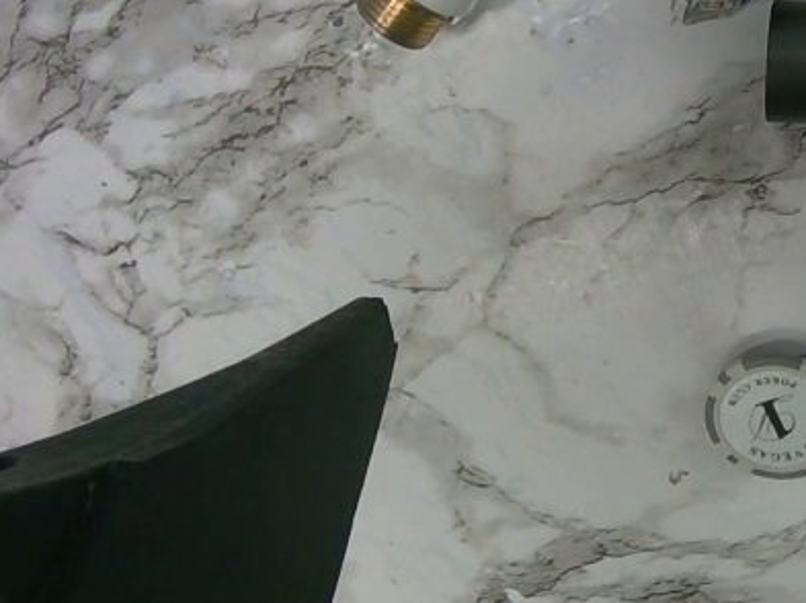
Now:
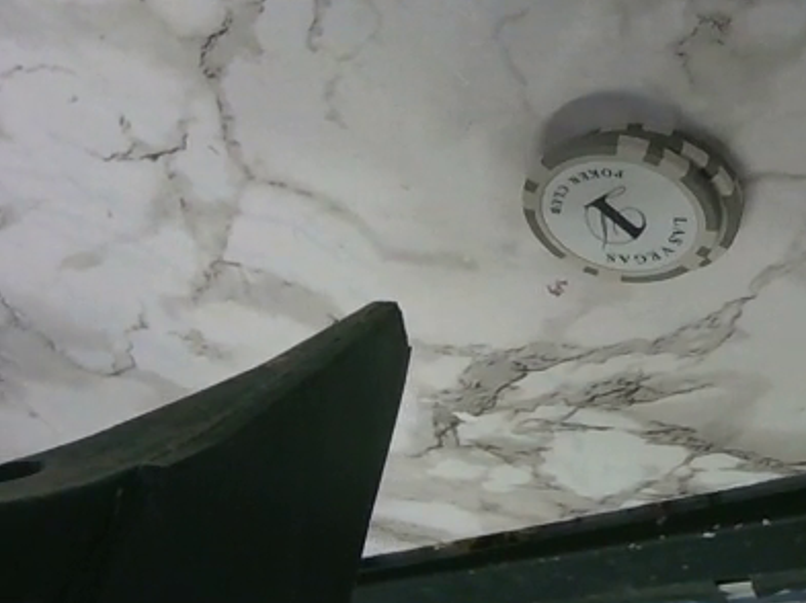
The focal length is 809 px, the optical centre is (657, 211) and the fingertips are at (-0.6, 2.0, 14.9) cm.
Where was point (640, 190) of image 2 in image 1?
[802, 401]
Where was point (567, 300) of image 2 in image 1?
[679, 490]
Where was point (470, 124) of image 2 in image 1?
[685, 327]
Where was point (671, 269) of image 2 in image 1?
[795, 471]
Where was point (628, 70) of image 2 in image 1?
out of view
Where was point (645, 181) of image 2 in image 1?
out of view
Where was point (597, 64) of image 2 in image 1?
[798, 308]
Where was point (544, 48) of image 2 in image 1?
[768, 288]
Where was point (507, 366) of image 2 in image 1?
[590, 546]
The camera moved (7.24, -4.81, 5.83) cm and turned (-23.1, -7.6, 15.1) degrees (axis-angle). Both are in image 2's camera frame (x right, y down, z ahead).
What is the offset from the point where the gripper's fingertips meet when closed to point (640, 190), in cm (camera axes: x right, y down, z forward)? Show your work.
Same point in image 1: (802, 401)
Lens distortion: small
With the camera's turn undone = (802, 401) rotated by (23.1, 7.6, -15.1) degrees = (918, 13)
Shift in x = 918 - 640 = 278 px
Pixels from centre = 918 - 657 = 261 px
Depth = (focal length × move right - pixels from centre × move ahead) / shift = (809 × 7.24 - 261 × 5.83) / 278 = (5857.16 - 1521.63) / 278 = 4335.53 / 278 = 15.6 cm
Right of the camera = (x - centre x) × depth / focal length = (640 - 657) × 15.6 / 809 = -0.3 cm
Down from the camera = (y - centre y) × depth / focal length = (190 - 211) × 15.6 / 809 = -0.4 cm
From the fingertips = (right, down, depth) - fingertips = (-0.3, -0.4, 15.6) - (-0.6, 2.0, 14.9) = (0.3, -2.4, 0.7) cm
Between the fingers? no
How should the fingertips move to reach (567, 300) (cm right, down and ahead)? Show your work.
Same point in image 1: (679, 490)
Lens distortion: small
With the camera's turn undone = (679, 490) rotated by (23.1, 7.6, -15.1) degrees = (811, 130)
Shift in x = 811 - 567 = 244 px
Pixels from centre = 811 - 657 = 154 px
Depth = (focal length × move right - pixels from centre × move ahead) / shift = (809 × 7.24 - 154 × 5.83) / 244 = (5857.16 - 897.82) / 244 = 4959.34 / 244 = 20.3 cm
Right of the camera = (x - centre x) × depth / focal length = (567 - 657) × 20.3 / 809 = -2.3 cm
Down from the camera = (y - centre y) × depth / focal length = (300 - 211) × 20.3 / 809 = 2.2 cm
From the fingertips = (right, down, depth) - fingertips = (-2.3, 2.2, 20.3) - (-0.6, 2.0, 14.9) = (-1.7, 0.2, 5.4) cm
Between the fingers? no
